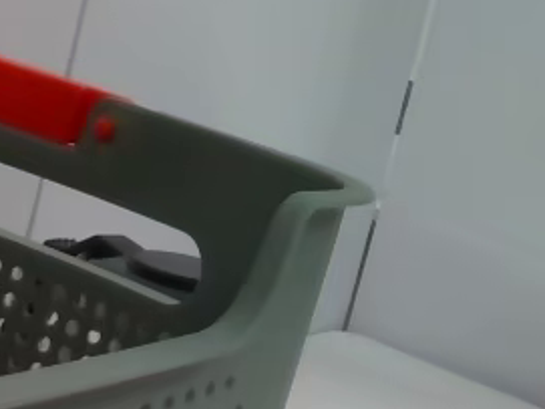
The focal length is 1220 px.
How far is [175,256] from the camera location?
0.55 meters

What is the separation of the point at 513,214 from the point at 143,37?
374 millimetres

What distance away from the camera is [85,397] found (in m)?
0.28

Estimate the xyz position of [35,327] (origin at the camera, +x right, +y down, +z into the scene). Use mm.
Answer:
(-87, 45, 466)

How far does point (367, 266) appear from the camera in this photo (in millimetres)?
991

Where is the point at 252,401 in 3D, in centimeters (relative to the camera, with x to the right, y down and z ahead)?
(-0.6, 5.6, 35.5)

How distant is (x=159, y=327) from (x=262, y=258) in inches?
4.82

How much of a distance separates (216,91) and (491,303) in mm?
316

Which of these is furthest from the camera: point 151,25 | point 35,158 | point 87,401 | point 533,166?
point 533,166

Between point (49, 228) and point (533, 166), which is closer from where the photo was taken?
point (49, 228)

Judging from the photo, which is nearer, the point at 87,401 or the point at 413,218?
the point at 87,401

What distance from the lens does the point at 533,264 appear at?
0.93 m

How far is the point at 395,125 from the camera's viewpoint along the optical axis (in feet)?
3.16

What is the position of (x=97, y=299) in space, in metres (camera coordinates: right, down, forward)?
(-0.063, 0.034, 0.454)

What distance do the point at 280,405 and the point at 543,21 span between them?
0.61m

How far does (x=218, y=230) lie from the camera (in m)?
0.42

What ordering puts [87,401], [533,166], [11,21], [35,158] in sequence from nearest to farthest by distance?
[87,401], [35,158], [11,21], [533,166]

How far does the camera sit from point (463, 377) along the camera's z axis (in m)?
0.94

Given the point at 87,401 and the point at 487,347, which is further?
the point at 487,347

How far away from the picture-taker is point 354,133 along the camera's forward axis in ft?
3.00

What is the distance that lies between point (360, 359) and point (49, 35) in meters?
0.41

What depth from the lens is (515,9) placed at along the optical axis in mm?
922

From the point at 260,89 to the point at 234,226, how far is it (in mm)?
378
